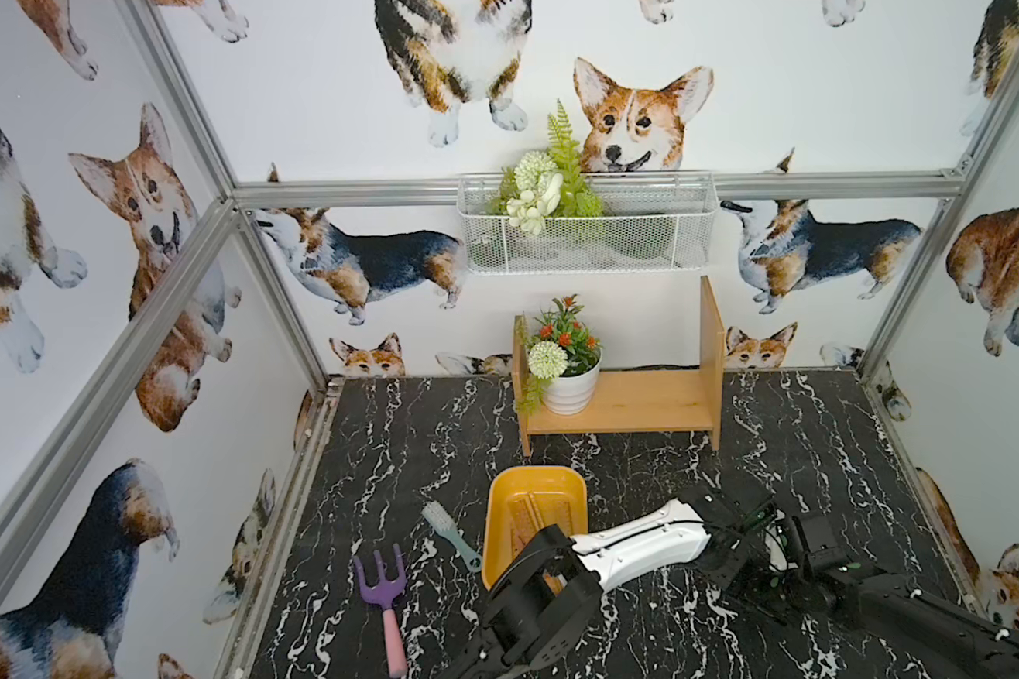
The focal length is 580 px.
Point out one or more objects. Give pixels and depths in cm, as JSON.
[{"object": "wooden shelf", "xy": [550, 400], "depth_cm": 103.2}, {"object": "green fern white flowers", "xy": [540, 186], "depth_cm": 80.7}, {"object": "potted flower plant", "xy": [564, 353], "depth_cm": 96.0}, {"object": "white wire basket", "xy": [648, 221], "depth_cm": 86.2}]
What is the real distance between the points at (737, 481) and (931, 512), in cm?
37.1
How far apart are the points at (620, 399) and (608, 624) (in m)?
0.411
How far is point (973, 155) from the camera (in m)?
0.910
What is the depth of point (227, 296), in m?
0.947
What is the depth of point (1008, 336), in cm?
90.0
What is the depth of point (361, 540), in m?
0.999
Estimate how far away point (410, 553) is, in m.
0.977
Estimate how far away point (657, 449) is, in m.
1.118
